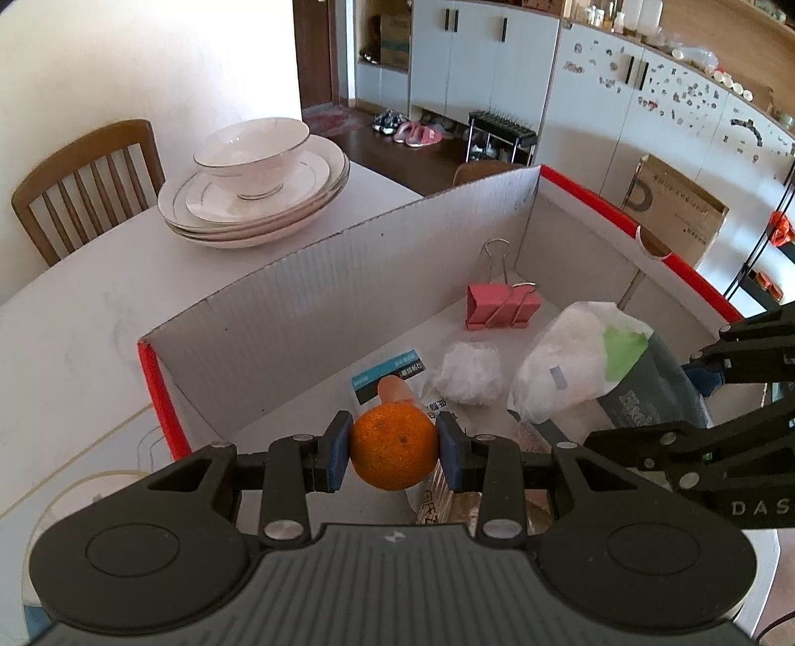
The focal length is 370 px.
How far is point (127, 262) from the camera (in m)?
0.328
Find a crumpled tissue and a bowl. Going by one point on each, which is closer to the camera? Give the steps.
Crumpled tissue: at (467, 373), depth ≈ 22.8 cm
Bowl: at (251, 152), depth ≈ 31.5 cm
Comparison: 22.8 < 31.5
Closer: crumpled tissue
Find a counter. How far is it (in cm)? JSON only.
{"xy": [100, 308], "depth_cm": 28.8}
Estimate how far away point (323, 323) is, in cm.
21.2
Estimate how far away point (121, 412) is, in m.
0.225
